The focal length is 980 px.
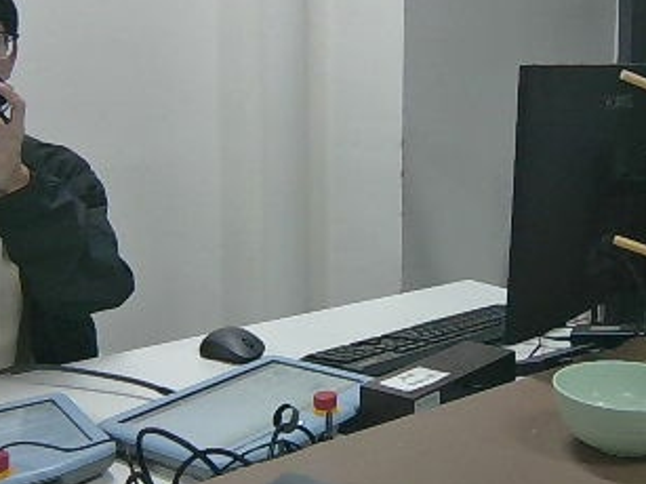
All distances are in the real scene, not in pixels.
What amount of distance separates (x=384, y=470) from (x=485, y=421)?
5.76 inches

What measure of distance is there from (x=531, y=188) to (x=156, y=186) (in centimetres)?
190.1

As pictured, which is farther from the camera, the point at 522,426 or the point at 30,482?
the point at 30,482

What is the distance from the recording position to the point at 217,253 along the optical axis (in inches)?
118.57

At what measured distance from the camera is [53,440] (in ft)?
3.700

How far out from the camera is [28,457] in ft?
3.554

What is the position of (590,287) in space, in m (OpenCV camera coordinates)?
(0.343, 0.059, 1.236)

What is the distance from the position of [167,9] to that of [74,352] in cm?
148.5

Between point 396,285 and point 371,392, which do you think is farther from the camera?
point 396,285

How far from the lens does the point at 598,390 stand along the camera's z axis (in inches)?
36.76

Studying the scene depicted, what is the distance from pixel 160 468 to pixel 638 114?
2.503 ft

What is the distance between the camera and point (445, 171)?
8.862 ft

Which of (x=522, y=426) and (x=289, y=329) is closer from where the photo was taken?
(x=522, y=426)

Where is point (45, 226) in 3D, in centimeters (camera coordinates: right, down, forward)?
(-37.6, -2.3, 140.2)

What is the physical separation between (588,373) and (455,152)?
181.7cm

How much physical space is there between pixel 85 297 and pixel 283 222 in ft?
4.571

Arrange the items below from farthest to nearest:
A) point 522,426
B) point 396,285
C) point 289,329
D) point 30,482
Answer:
point 396,285 > point 289,329 > point 30,482 > point 522,426

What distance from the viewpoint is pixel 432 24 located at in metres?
2.589

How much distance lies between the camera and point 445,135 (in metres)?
2.680

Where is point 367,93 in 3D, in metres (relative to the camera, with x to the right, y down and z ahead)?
(0.119, -0.403, 2.651)

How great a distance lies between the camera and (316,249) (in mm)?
2882

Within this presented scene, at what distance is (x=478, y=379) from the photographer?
1.230 metres

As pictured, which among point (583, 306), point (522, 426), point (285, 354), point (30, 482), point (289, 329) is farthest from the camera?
point (289, 329)
